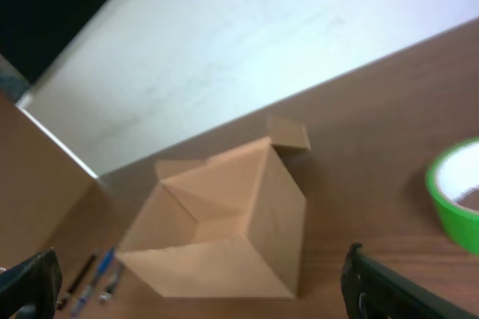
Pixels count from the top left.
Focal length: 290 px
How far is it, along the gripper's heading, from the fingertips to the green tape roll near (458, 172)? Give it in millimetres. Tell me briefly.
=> The green tape roll: 151 mm.
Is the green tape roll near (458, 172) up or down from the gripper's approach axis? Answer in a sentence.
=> You'd move down.
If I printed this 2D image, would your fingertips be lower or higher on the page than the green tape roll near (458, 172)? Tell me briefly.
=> In the 2D image, the fingertips appear lower than the green tape roll near (458, 172).
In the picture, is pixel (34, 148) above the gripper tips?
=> Yes.
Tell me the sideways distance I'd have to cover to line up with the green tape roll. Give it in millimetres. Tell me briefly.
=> From here, 222 mm right.
